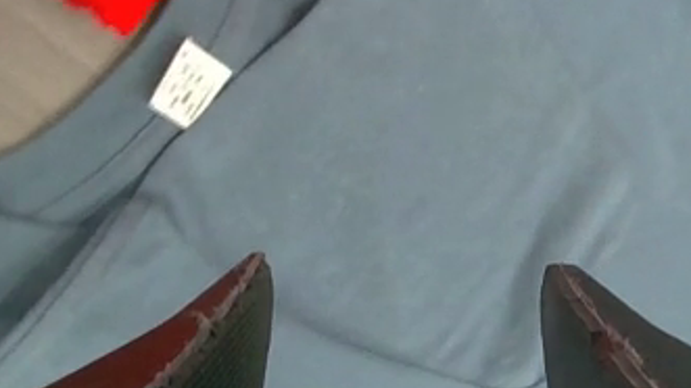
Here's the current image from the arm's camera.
Suppose the picture is rotated 270 degrees counterclockwise. Is the slate blue-grey t-shirt seen at (506, 42) then in the top or bottom half?
A) bottom
B) top
=> A
With sorted(objs, key=lambda o: -o.x), would the slate blue-grey t-shirt seen at (506, 42) appear after or before a detection at the image's centre column?
A) after
B) before
=> B
